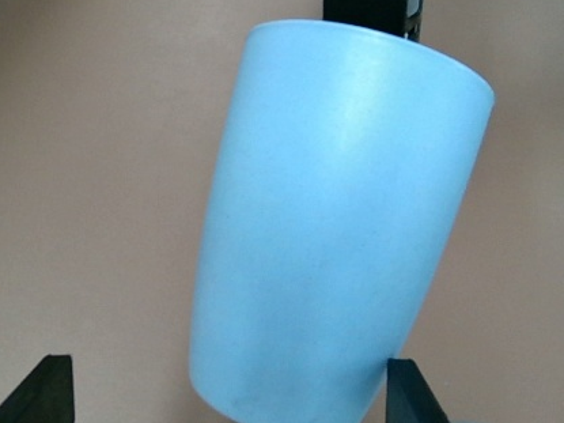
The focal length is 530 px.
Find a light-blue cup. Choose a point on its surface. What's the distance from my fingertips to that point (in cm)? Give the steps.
Where the fingertips would meet: at (230, 367), depth ≈ 16.4 cm
Light-blue cup: at (355, 128), depth ≈ 13.4 cm
Ahead = object depth − fingertip depth = 13.4 − 16.4 = -3.0 cm
Right of the fingertips ≈ 3.4 cm
Down from the fingertips ≈ -7.2 cm
Total distance = √(ahead² + right² + down²) = √((-3.0)² + 3.4² + (-7.2)²) = 8.5 cm
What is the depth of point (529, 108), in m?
0.699
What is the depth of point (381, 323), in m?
0.146
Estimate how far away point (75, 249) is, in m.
0.481
